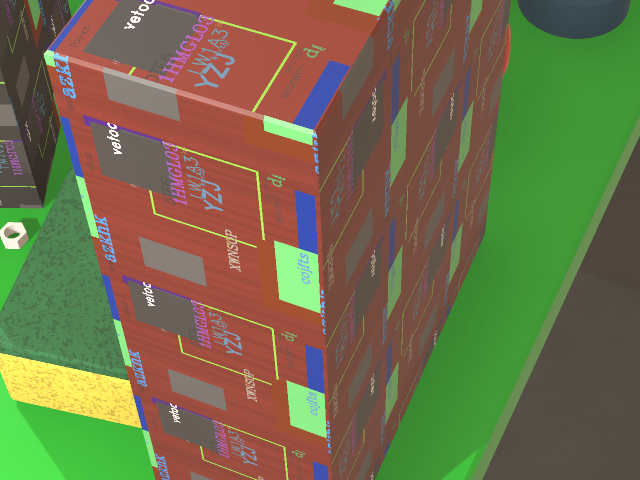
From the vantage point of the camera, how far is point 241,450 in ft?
1.356

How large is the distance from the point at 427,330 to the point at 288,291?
0.154 metres

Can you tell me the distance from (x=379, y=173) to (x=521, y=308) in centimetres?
18.7

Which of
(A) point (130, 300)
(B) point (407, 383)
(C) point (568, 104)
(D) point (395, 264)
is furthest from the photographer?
(C) point (568, 104)

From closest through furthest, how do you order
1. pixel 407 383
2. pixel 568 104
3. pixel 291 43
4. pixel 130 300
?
pixel 291 43 → pixel 130 300 → pixel 407 383 → pixel 568 104

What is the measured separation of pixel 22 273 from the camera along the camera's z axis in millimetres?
482

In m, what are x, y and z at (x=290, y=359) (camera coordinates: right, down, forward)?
(-0.008, 0.032, 0.359)

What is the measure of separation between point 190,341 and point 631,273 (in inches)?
42.18

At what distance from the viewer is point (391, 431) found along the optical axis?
47.3 cm

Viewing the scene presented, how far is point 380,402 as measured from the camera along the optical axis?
438 millimetres

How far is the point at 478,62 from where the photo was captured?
1.375ft

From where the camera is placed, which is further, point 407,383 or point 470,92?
point 407,383

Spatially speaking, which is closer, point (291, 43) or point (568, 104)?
point (291, 43)

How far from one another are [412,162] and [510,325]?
0.152 m

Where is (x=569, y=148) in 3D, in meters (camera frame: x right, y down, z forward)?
(0.103, -0.038, 0.563)

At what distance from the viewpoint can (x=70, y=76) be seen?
11.91 inches

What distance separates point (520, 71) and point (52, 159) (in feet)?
0.668

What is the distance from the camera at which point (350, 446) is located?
414 millimetres

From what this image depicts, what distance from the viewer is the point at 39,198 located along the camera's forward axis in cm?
54.4

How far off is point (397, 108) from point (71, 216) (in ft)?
0.635

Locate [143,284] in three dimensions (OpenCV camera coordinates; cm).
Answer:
(-4.7, 1.2, 36.0)

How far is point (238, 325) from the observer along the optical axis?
0.356 meters
